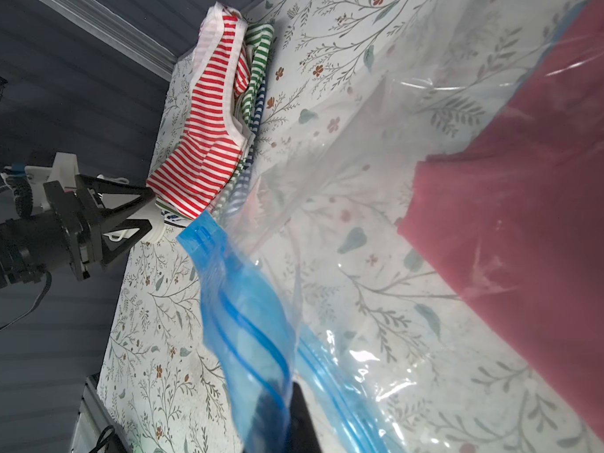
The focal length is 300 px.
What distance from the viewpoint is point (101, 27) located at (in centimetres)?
61.1

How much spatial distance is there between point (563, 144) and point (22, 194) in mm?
484

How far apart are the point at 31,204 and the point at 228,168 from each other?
0.221 meters

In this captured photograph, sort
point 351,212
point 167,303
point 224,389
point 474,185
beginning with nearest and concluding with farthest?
point 474,185 < point 351,212 < point 224,389 < point 167,303

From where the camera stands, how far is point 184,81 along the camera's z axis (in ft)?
2.089

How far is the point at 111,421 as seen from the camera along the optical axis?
517 mm

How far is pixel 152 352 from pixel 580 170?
0.552 meters

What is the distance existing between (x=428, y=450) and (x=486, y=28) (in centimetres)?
29.6

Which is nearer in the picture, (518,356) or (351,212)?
(518,356)

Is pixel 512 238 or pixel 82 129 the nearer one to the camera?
pixel 512 238

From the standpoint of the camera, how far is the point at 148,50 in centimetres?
67.8

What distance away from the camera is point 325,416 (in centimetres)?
25.6

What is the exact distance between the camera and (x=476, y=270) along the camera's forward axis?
0.206 metres

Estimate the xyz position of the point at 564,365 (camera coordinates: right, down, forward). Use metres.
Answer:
(0.145, 0.072, 0.172)

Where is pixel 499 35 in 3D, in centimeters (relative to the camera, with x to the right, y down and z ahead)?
(14.9, -13.5, 23.6)

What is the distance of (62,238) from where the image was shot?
281mm

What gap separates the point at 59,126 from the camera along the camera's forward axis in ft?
1.901
